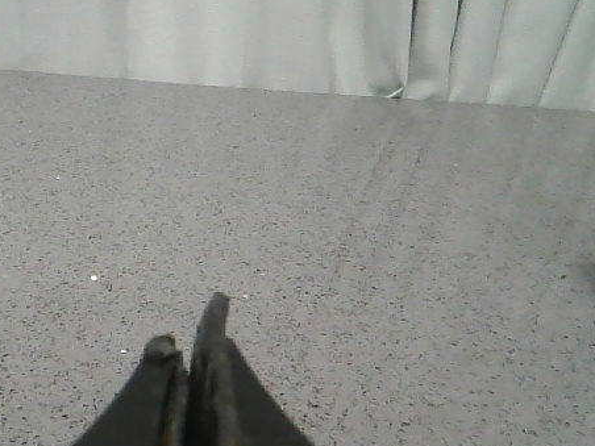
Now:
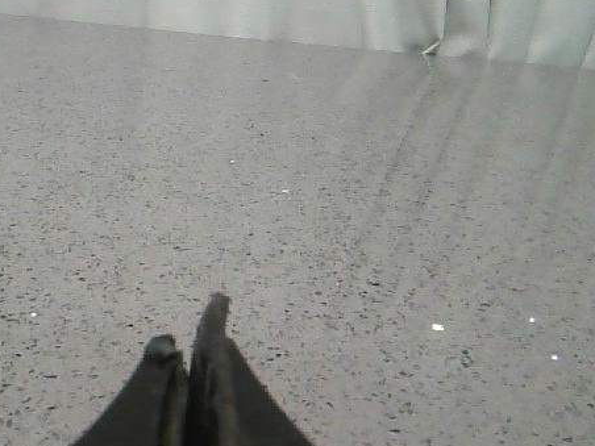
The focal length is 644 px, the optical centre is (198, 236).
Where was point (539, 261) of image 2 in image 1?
[458, 368]
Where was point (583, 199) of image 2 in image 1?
[510, 288]
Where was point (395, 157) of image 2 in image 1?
[347, 243]
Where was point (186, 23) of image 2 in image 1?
[163, 72]
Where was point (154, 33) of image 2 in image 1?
[133, 85]
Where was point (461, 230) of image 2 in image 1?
[395, 335]
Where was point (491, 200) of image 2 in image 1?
[426, 295]
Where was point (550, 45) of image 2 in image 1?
[509, 87]
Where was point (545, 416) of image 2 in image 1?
out of view
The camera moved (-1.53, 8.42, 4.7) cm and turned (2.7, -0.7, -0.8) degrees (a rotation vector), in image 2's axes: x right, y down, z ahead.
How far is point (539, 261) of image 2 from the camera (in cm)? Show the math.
Same point in image 1: (458, 368)
Lens distortion: small
Without the rotation = (458, 368) rotated by (-2.7, 0.7, 0.8) degrees = (468, 404)
Parallax in y = 404 - 261 = 143 px
Pixels from centre = 404 - 236 = 168 px
Depth = (focal length * move down - pixels from centre * move ahead) / parallax = (644 * 8.42 - 168 * 4.7) / 143 = (5422.48 - 789.6) / 143 = 4632.88 / 143 = 32.4 cm
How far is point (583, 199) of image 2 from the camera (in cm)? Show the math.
Same point in image 1: (510, 288)
Lens distortion: small
Without the rotation = (510, 288) rotated by (-2.7, 0.7, 0.8) degrees = (520, 324)
Parallax in y = 324 - 199 = 125 px
Pixels from centre = 324 - 236 = 88 px
Depth = (focal length * move down - pixels from centre * move ahead) / parallax = (644 * 8.42 - 88 * 4.7) / 125 = (5422.48 - 413.6) / 125 = 5008.88 / 125 = 40.1 cm
